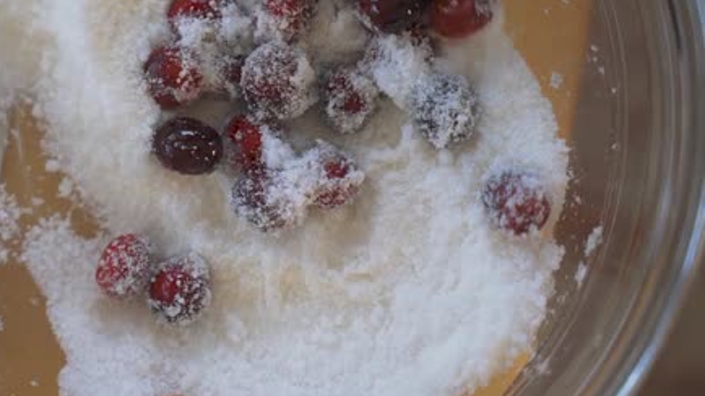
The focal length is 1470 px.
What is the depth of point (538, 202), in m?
0.31
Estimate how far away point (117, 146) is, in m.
0.32
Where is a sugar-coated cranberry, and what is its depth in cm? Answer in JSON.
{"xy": [278, 81], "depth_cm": 31.0}
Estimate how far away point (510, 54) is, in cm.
31.6
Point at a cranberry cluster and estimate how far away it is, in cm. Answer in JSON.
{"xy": [153, 279], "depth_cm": 31.6}
